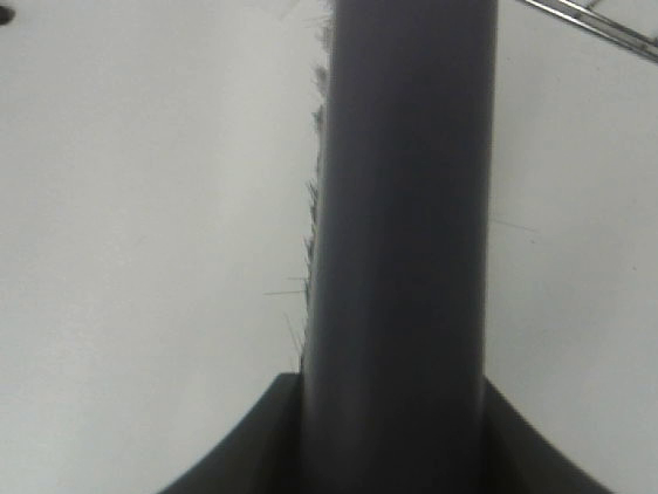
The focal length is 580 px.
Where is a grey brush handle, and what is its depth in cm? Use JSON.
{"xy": [398, 293], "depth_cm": 10.2}
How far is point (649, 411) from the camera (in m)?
0.282
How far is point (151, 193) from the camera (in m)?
0.228
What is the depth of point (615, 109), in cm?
26.7
